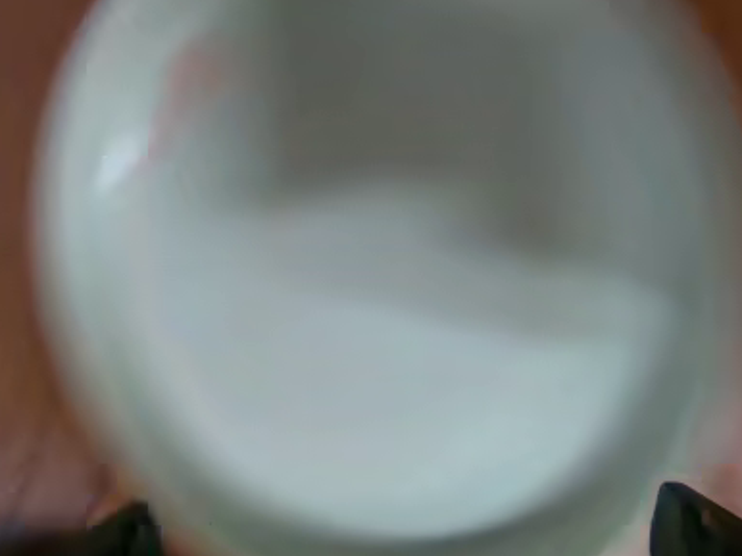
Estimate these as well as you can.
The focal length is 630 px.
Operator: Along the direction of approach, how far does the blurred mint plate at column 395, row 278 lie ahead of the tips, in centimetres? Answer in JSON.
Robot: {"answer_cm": 9.2}
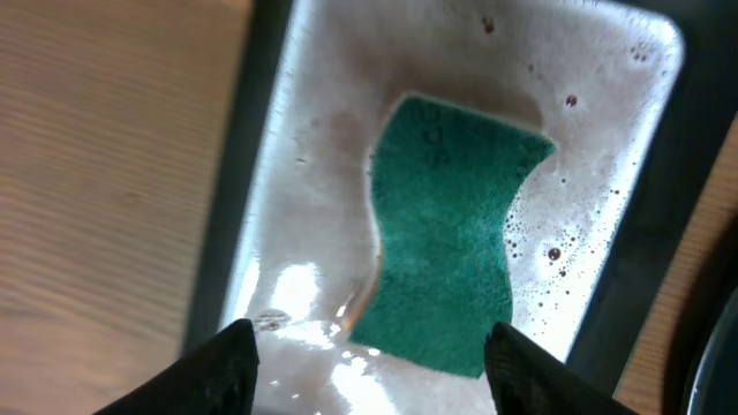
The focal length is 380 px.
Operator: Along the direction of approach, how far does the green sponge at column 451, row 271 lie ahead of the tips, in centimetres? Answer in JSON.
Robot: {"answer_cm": 6.9}
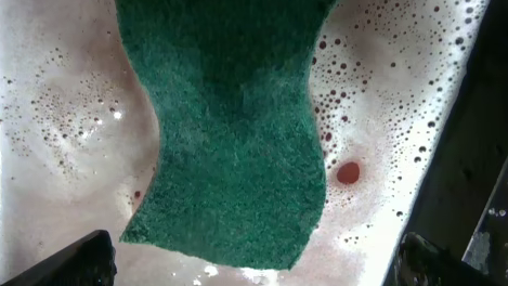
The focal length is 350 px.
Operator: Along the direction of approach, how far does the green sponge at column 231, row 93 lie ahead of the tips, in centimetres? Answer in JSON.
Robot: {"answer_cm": 3.0}
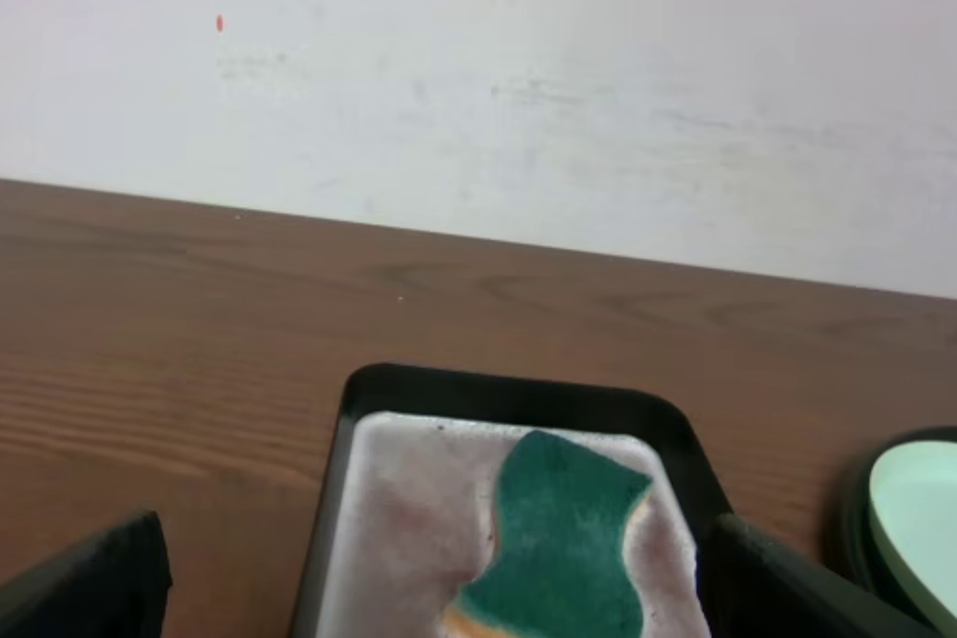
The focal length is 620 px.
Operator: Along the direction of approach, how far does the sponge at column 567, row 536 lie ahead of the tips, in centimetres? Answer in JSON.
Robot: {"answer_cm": 13.2}
